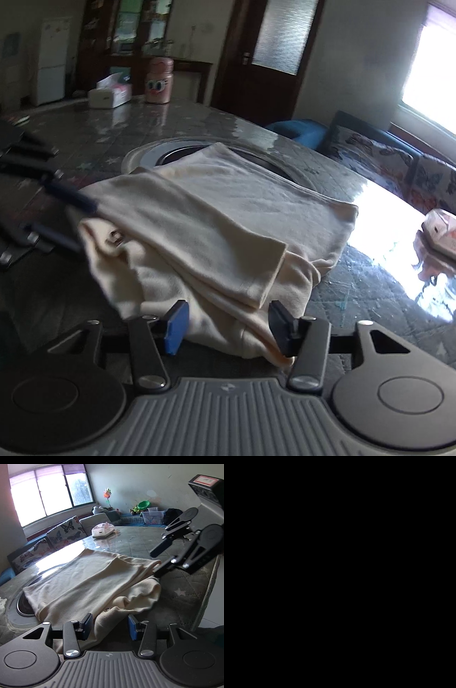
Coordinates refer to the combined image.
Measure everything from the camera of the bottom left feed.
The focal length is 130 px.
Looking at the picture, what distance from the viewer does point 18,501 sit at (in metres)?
1.82

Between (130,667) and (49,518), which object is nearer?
(130,667)

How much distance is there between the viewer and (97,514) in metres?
2.23

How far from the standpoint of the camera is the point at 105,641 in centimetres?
16.3

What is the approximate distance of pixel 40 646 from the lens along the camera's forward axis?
56 mm

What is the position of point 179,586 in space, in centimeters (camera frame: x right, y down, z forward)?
(13.1, 1.8, 22.5)

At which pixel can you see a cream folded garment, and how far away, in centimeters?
(92, 581), 27.6 centimeters

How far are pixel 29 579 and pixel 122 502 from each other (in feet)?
9.03

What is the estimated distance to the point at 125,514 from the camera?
260.0cm

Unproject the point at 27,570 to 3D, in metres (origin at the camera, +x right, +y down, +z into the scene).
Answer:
(-0.424, -0.034, 0.542)

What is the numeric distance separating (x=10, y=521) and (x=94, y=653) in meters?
2.27

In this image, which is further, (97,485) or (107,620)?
(97,485)

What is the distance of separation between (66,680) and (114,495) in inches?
125.27

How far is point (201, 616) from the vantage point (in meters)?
0.16

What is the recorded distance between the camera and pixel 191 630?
14.3 cm

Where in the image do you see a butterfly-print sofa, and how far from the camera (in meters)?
(60, 536), 1.838 meters

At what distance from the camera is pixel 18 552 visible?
1.56m

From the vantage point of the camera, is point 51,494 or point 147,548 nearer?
point 147,548

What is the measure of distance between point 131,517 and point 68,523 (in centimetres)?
124.4

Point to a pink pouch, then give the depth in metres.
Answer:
(103, 529), 0.643 metres

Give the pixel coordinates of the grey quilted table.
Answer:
(174, 605)
